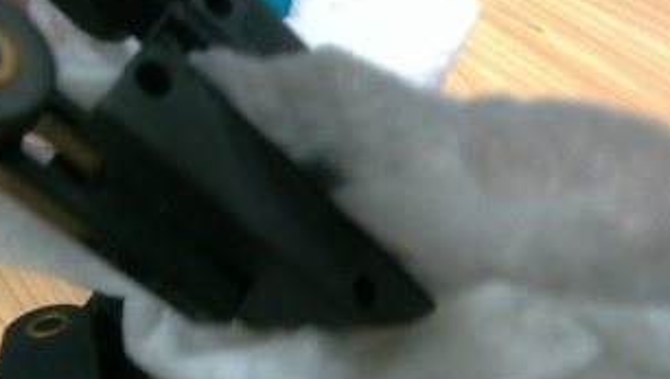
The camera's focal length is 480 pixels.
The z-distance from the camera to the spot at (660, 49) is 0.27 m.
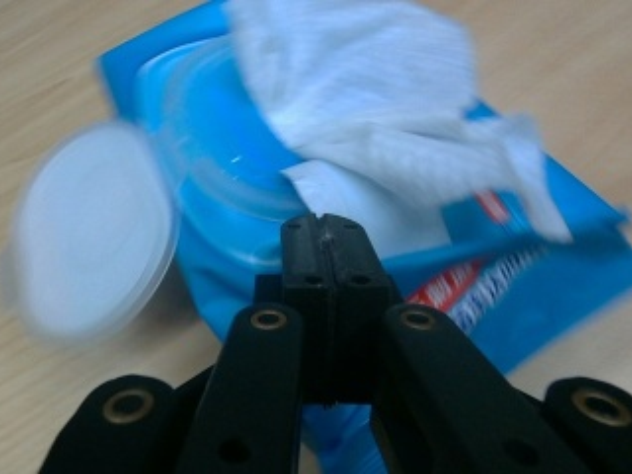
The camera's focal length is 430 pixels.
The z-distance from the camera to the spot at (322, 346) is 0.08 m.
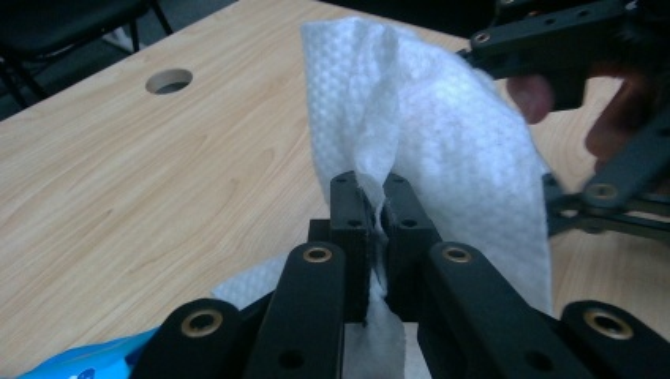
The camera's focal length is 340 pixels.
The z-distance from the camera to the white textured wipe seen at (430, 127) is 0.09 m.
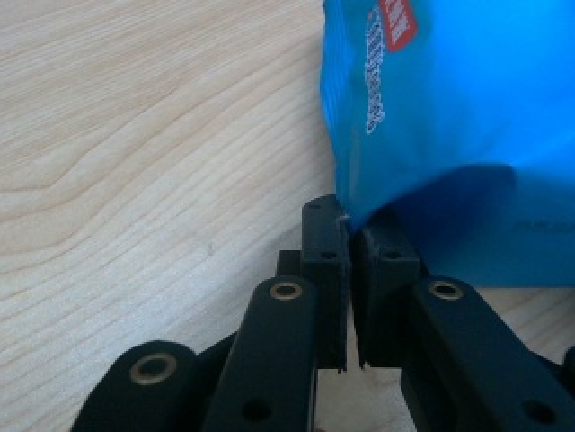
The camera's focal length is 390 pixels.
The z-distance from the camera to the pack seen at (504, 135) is 0.07 m.
